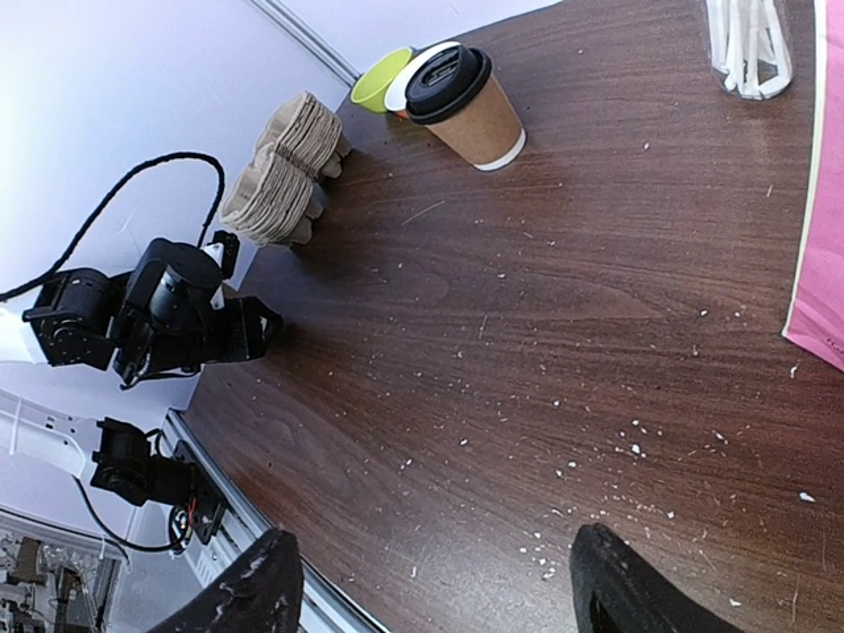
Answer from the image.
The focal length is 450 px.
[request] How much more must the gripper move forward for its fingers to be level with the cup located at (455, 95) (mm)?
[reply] 314 millimeters.
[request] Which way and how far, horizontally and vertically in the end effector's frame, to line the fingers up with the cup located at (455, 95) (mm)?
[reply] 21 millimeters to the right / 117 millimeters up.
